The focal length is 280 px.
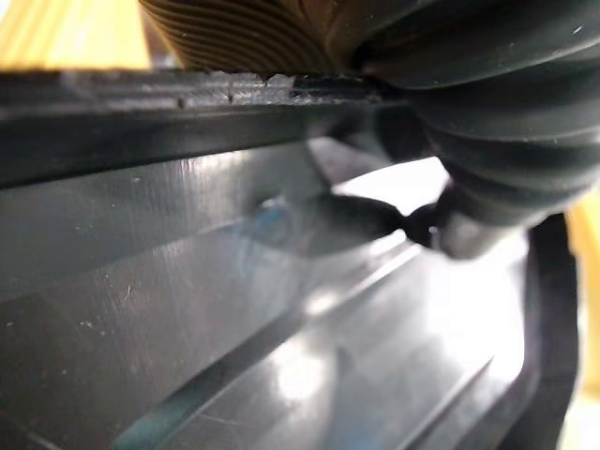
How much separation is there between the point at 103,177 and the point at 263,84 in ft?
0.148

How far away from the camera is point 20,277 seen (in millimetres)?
68

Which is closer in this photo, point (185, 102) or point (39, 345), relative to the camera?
point (185, 102)

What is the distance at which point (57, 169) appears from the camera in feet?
0.206

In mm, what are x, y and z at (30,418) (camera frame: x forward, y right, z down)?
(90, -89, 60)

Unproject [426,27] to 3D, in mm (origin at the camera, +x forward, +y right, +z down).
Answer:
(54, 22, -38)

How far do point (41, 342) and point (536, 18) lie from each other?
141mm

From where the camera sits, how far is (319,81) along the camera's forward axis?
2.57 inches

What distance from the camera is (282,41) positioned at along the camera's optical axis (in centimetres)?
10.1

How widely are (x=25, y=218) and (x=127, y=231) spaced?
0.79 inches

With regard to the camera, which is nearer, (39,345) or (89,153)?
(89,153)

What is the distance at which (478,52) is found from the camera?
4.8cm

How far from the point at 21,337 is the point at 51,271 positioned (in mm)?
33

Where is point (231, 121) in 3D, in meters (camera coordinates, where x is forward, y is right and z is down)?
(0.067, -0.018, -0.026)

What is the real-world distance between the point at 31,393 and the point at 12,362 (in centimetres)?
1.2

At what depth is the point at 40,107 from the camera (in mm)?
47

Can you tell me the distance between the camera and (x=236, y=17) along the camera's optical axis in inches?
4.28

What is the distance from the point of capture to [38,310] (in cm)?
8.5

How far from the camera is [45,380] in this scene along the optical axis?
0.090m

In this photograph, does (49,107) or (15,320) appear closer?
(49,107)
